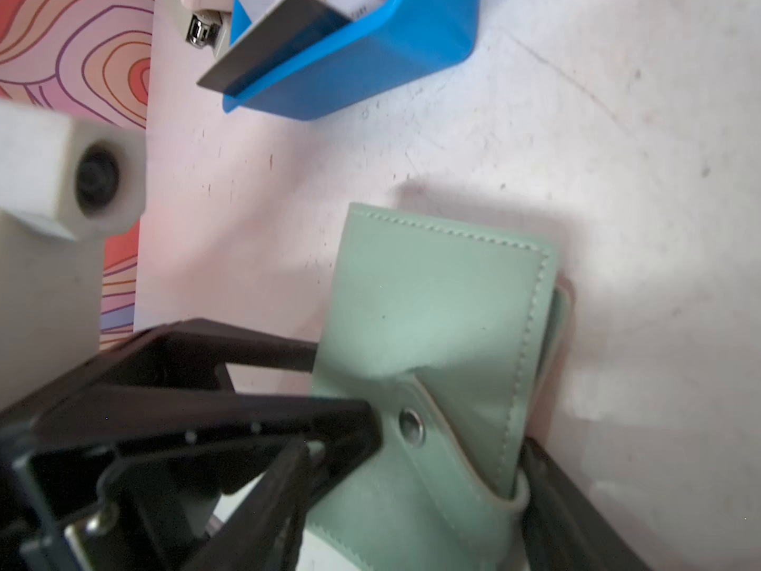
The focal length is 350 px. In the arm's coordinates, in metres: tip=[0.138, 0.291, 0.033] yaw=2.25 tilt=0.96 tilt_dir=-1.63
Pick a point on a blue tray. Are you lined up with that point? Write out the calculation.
Blue tray: at (414, 38)
Going straight down, the gripper lands at: (406, 455)
Offset right in the image ≈ 0.005 m
Offset up in the image ≈ 0.109 m
Image right, in the arm's axes = (cos(yaw), sin(yaw)) = (cos(2.25), sin(2.25)) = (-0.628, 0.778)
Image up, in the arm's axes = (-sin(yaw), cos(yaw)) = (-0.778, -0.628)
Move = offset right × image right + offset up × image up = 0.005 × (-0.628, 0.778) + 0.109 × (-0.778, -0.628) = (-0.088, -0.065) m
Goal = tip + move = (0.138, 0.291) + (-0.088, -0.065) = (0.050, 0.226) m
Length of the move = √((-0.088)² + (-0.065)²) = 0.109 m
Lined up (within 0.02 m)? 0.109 ≥ 0.02, so no
